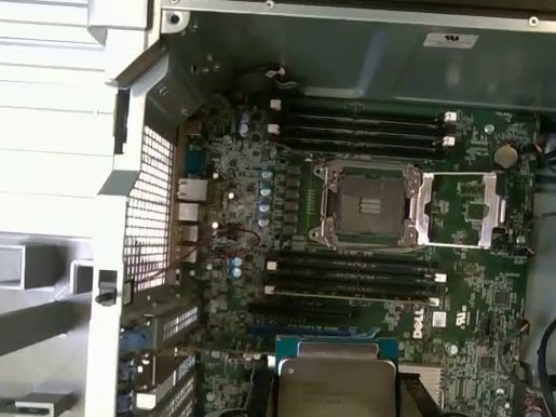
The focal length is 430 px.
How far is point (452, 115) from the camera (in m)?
0.349
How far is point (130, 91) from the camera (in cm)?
23.9
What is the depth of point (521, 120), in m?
0.368
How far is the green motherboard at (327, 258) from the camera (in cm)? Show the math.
Actual size ~ 29.8 cm
Edge pixels: (182, 249), (526, 271)
Size in pixels = sqrt((526 - 182)**2 + (271 - 249)**2) = 345 px
Depth = focal length * actual size / size in pixels = 430 * 29.8 / 345 = 37.1 cm
